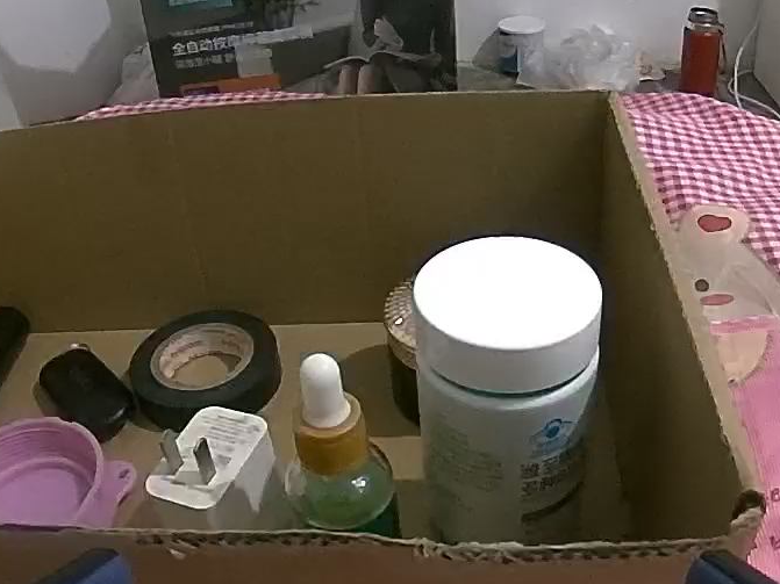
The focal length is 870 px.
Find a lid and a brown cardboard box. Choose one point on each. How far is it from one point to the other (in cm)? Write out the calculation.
Lid: pixel (506, 314), depth ~ 23.1 cm
Brown cardboard box: pixel (292, 214), depth ~ 37.7 cm
Difference across the image ~ 9.3 cm
Depth difference = 37.7 - 23.1 = 14.6 cm
Total distance = sqrt(difference across the image**2 + depth difference**2) = sqrt(9.3**2 + 14.6**2) = 17.3 cm
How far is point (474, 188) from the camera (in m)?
0.36
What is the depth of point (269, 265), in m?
0.40
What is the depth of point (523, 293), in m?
0.24
